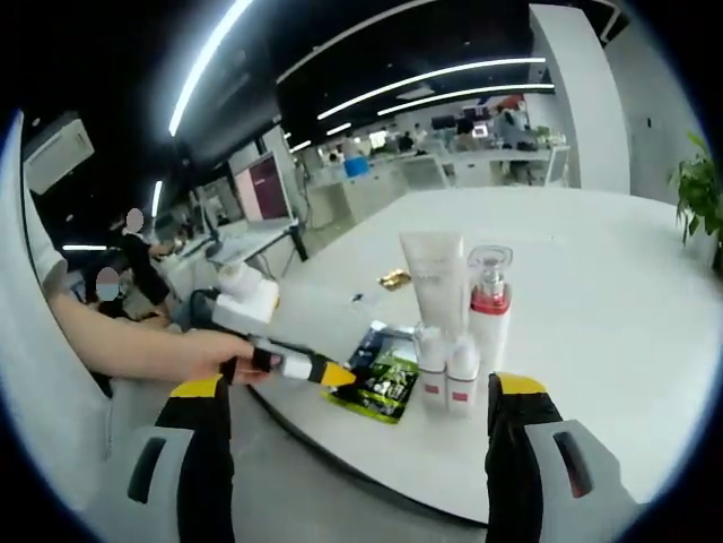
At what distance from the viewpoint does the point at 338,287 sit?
1.835 ft

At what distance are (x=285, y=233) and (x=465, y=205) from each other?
2.165 feet

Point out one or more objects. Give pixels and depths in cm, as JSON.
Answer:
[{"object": "red collar", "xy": [488, 303], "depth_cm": 18.5}, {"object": "white tube", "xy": [434, 277], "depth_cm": 21.7}, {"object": "sachet", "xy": [386, 384], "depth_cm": 28.6}]

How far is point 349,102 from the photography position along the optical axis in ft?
13.24

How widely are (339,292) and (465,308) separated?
1.183ft

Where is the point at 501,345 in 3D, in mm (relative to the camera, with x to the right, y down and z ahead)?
(141, 71, 198)

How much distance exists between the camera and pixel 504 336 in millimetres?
195

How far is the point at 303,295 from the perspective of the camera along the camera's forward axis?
579 millimetres

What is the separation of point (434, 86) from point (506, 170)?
2.38 meters

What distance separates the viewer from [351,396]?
28.4 centimetres

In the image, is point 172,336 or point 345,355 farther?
point 345,355

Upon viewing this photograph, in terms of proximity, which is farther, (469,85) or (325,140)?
(325,140)

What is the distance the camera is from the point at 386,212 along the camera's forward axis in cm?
102.5

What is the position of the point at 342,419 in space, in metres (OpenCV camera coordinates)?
(-0.018, 0.180, 0.258)

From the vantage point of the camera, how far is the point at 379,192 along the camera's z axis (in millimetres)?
2711

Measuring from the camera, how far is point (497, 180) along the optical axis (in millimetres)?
2185

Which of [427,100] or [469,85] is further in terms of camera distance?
[427,100]

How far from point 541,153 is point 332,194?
297.1cm
